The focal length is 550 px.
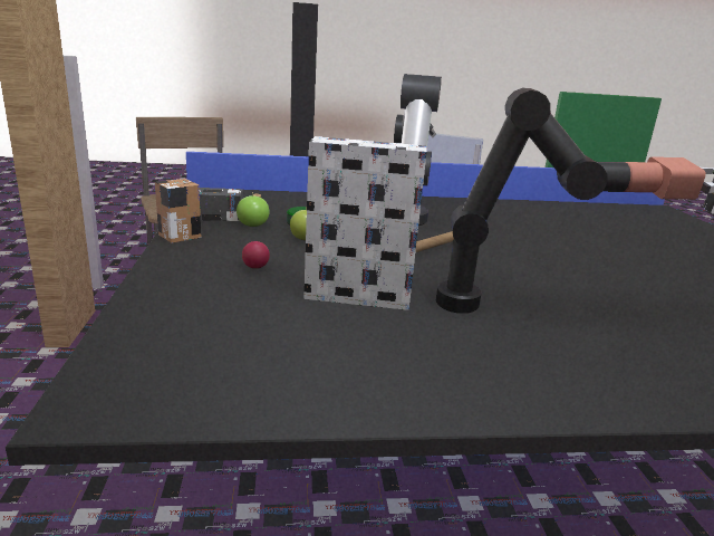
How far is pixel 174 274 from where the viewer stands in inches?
42.93

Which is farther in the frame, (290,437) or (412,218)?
(412,218)

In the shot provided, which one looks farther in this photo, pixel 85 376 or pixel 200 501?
pixel 200 501

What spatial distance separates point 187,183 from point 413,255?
58.5 centimetres

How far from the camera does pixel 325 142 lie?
2.999 ft

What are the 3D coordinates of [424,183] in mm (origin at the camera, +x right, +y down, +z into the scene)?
(180, -225, 1464)

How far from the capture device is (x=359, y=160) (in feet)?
3.006

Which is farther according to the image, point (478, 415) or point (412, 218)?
point (412, 218)

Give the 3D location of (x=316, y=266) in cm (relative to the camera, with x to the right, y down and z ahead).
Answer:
(-7.4, -0.3, 99.6)

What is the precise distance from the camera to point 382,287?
99.7 cm

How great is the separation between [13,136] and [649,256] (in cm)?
208.0

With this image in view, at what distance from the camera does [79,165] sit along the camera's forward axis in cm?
256.6

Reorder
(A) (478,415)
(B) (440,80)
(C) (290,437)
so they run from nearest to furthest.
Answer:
1. (C) (290,437)
2. (A) (478,415)
3. (B) (440,80)

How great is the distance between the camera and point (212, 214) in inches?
55.72

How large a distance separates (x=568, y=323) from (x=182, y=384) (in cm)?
67.7

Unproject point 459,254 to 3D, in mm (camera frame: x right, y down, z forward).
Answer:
(184, -25, 987)

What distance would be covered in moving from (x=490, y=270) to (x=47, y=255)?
1.742 metres

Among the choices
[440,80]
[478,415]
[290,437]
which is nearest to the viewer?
[290,437]

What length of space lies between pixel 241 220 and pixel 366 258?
1.664ft

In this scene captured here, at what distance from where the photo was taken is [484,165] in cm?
93.8

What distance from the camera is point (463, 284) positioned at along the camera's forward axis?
100.4 cm

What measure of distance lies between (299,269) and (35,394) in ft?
4.595

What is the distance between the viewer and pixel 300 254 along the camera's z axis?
48.81 inches
